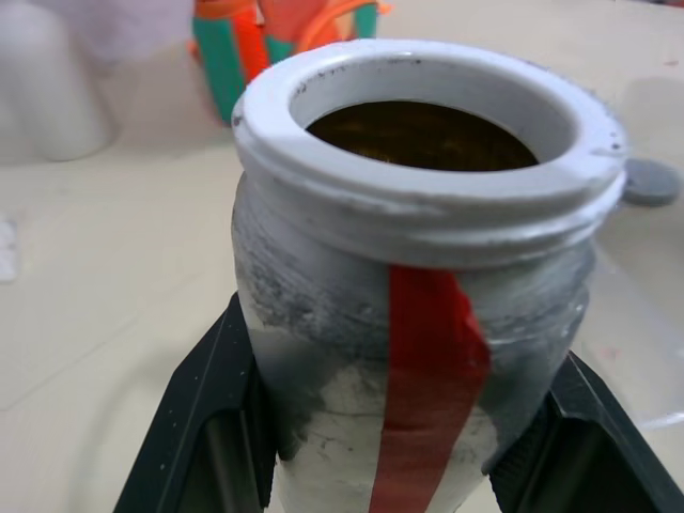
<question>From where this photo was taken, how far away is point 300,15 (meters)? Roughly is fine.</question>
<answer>0.31 meters or so.</answer>
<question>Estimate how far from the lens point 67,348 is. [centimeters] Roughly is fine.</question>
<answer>Roughly 25 centimeters from the viewpoint.</answer>
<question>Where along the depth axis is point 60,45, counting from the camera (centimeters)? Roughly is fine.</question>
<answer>I'd say 34 centimeters.</answer>
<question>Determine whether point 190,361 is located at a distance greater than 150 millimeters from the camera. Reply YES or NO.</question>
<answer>NO</answer>
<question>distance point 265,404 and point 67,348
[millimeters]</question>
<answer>Estimated: 244 millimeters.</answer>
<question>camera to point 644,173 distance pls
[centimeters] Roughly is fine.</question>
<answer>The camera is 31 centimeters from point 644,173.</answer>
